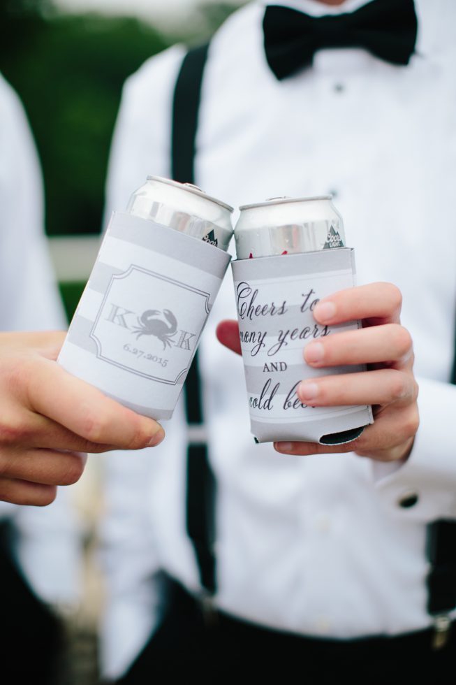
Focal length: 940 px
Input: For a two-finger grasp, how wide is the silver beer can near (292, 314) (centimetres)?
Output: 6.3 cm.
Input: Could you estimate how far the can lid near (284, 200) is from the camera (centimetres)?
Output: 48.8 cm.
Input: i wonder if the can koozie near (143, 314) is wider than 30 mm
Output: Yes.
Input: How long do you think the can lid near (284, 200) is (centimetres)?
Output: 4.9 cm.
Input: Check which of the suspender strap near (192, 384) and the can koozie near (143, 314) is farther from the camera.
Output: The suspender strap.
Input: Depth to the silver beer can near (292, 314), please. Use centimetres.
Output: 48.7 cm.
